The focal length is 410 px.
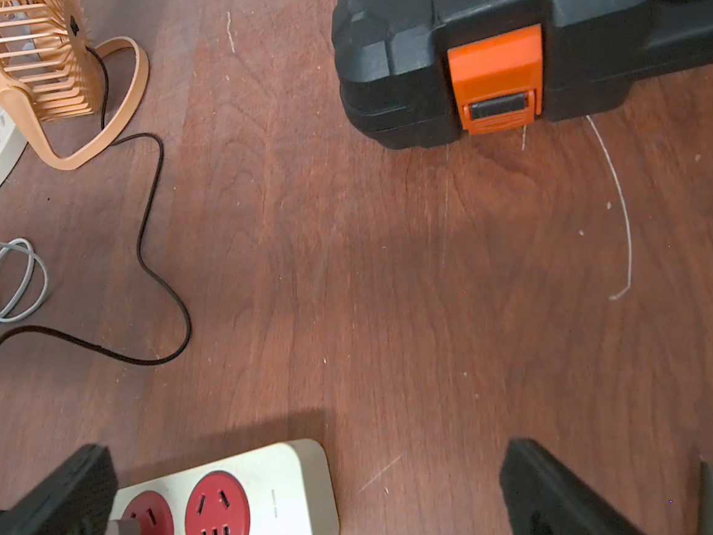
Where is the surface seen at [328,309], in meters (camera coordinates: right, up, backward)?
(-0.018, -0.022, -0.244)

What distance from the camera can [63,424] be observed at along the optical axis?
0.871 ft

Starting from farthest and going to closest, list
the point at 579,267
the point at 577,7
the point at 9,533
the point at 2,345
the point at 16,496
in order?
1. the point at 2,345
2. the point at 16,496
3. the point at 579,267
4. the point at 577,7
5. the point at 9,533

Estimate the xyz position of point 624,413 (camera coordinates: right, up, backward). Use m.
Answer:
(0.115, -0.058, -0.199)

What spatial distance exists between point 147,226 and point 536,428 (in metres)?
0.276

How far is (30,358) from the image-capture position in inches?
11.39

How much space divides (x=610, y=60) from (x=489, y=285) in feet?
0.351

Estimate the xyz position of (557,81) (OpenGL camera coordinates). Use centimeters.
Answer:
(8.7, 7.7, -18.6)

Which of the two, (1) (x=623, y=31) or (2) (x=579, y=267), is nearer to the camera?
(1) (x=623, y=31)

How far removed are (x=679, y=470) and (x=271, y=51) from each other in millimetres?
340

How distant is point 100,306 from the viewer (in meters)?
0.288

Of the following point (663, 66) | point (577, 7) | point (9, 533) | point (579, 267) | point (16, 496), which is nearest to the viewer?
point (9, 533)

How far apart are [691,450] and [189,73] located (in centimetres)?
39.4

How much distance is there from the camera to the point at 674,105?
23.2 centimetres

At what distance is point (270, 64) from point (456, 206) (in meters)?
0.189

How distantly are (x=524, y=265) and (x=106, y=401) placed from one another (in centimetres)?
26.8

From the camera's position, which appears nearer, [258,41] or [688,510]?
[688,510]

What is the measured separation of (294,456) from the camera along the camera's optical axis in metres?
0.195

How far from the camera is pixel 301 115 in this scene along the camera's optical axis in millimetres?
292

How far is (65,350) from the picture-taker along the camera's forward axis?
28.4 centimetres

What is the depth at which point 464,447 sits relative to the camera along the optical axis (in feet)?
0.679

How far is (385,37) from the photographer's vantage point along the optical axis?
0.596 ft

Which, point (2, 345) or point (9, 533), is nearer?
point (9, 533)
